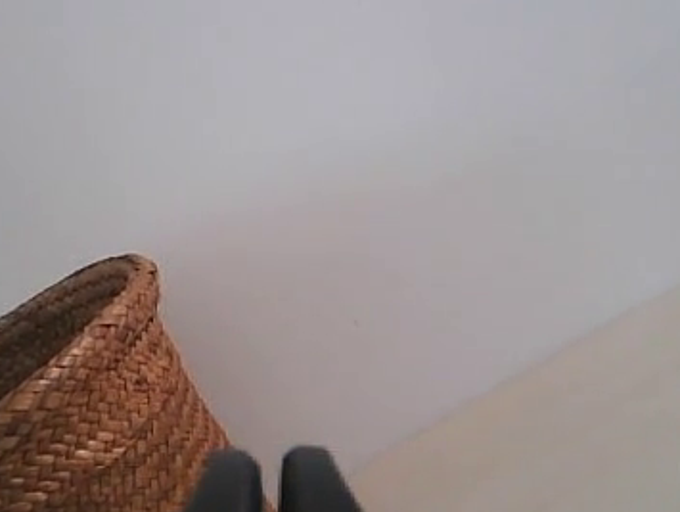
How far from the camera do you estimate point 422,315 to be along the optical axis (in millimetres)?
695

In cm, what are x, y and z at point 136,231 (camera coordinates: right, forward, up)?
(-14.4, 66.0, 1.8)

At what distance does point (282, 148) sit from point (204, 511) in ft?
1.86

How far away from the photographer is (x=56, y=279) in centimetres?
66.4

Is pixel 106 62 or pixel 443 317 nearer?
pixel 106 62

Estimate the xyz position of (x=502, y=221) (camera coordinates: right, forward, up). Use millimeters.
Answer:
(115, 680, 24)

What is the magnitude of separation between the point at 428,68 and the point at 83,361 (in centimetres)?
33.0

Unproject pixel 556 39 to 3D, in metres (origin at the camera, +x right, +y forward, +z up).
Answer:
(0.144, 0.649, 0.145)

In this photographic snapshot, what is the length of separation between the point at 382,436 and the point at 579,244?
0.20 metres

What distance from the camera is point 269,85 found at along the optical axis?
0.64 meters

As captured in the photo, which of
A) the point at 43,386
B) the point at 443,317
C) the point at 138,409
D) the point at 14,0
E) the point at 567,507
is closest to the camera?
the point at 43,386

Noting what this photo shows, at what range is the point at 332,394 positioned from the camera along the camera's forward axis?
2.315 feet

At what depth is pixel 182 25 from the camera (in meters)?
0.63

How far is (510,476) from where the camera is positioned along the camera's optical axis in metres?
0.60

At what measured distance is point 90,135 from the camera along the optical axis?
25.19 inches

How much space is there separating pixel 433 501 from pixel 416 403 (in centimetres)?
10.1

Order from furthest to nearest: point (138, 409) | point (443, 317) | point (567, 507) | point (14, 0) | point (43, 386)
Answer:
point (443, 317), point (14, 0), point (567, 507), point (138, 409), point (43, 386)

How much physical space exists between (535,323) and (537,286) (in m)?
0.03

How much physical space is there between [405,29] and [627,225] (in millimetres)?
211

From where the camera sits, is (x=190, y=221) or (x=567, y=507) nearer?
(x=567, y=507)

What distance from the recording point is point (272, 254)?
26.50 inches

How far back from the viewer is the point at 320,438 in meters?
0.71

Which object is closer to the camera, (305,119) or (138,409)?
(138,409)
